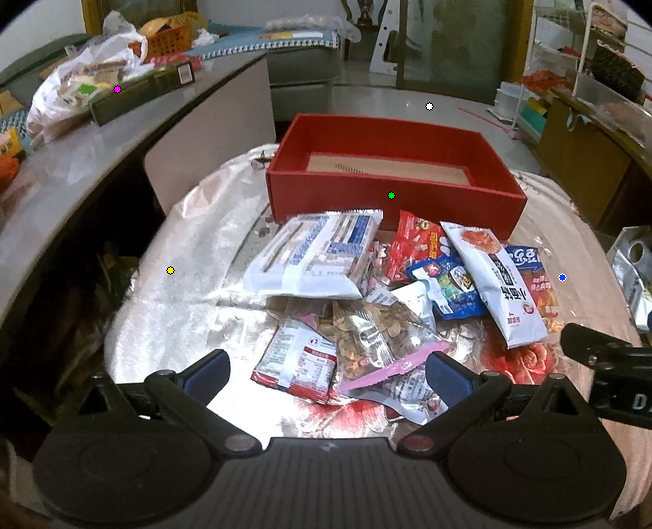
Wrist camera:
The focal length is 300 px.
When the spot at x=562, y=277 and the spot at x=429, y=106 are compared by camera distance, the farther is the spot at x=429, y=106.
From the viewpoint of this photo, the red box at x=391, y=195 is 294 millimetres away.
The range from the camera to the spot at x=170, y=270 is 300 millimetres.
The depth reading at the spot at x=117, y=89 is 320 millimetres.
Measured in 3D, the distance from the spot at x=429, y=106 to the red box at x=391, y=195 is 1482 millimetres.
